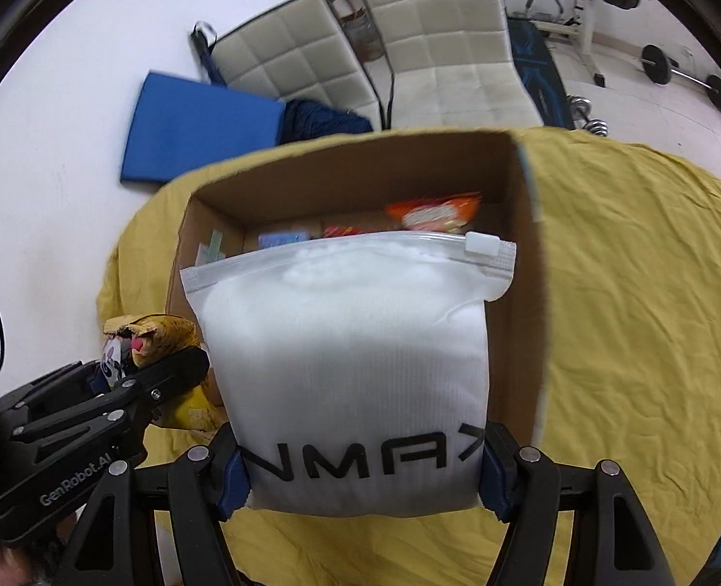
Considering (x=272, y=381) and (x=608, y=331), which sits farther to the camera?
(x=608, y=331)

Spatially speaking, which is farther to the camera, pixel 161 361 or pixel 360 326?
pixel 161 361

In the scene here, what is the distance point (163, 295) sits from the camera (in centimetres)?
41.4

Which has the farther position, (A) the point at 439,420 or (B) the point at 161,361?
(B) the point at 161,361

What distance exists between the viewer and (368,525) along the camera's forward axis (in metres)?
0.245

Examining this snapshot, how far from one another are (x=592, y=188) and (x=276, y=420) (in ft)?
1.137

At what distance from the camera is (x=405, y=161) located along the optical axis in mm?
230

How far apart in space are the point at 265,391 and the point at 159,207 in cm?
57.4

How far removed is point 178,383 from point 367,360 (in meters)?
0.090

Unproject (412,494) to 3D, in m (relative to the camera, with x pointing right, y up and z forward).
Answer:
(0.017, -0.064, 0.079)

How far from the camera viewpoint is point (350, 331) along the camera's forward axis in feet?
0.255

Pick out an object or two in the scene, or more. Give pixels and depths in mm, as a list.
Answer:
- soft zip pouch (356,364): 78 mm

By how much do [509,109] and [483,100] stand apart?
0.249ft

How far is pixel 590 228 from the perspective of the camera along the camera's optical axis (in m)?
0.231

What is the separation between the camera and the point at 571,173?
24.4 cm

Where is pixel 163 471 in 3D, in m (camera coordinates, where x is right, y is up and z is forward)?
(-0.060, -0.052, 0.063)

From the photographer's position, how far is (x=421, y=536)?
22.4cm

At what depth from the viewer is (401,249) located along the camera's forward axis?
0.299ft
